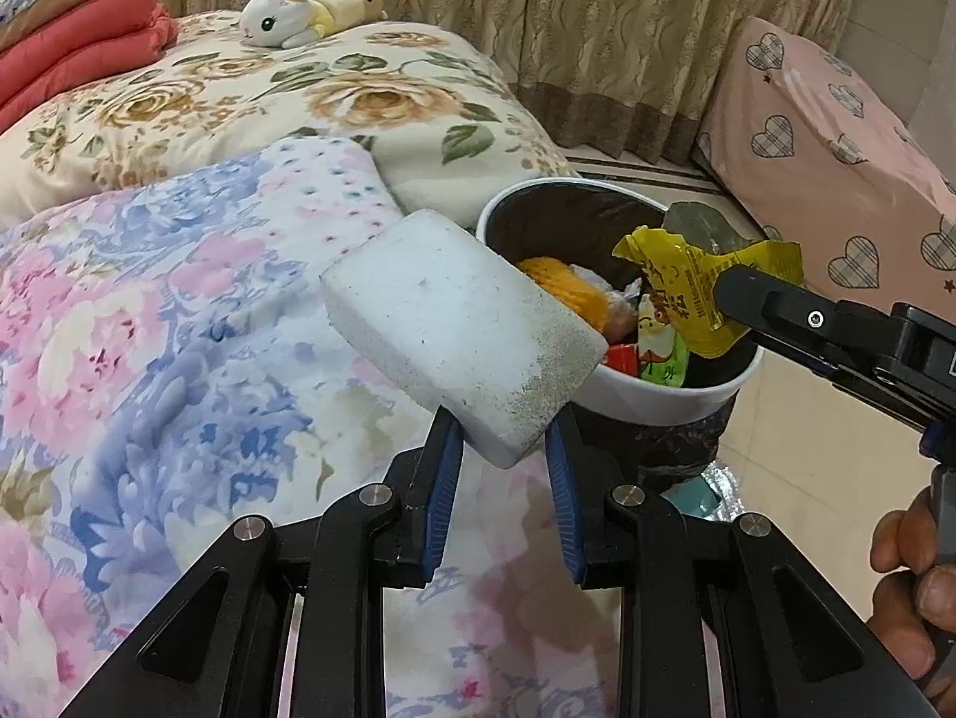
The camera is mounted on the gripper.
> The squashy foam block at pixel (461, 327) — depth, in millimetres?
115
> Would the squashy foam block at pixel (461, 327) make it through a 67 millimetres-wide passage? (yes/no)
Yes.
